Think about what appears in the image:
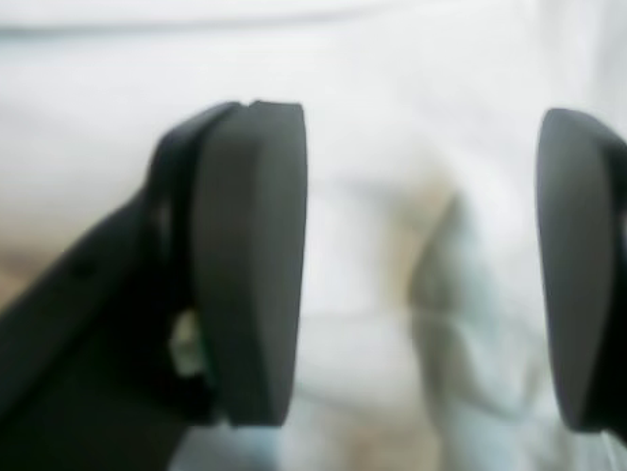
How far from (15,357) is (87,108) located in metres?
0.090

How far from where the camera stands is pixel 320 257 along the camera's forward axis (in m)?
0.154

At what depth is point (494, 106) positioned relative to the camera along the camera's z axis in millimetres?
157

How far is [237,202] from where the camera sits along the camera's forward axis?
0.089 metres

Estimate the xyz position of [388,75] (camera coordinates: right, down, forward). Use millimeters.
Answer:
(16, -34, 157)

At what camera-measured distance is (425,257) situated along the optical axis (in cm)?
15.4

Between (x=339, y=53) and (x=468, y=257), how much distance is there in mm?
51

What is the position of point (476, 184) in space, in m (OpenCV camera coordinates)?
(0.035, -0.011, 0.154)

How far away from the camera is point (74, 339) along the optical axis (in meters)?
0.076

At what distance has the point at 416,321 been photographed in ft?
0.500

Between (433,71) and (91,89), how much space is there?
6.9 centimetres

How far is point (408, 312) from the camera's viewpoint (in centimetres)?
15.3

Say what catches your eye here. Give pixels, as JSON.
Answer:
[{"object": "shirt", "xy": [18, 139]}]

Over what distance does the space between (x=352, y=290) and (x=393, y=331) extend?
0.039ft

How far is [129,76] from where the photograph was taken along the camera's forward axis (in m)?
0.156
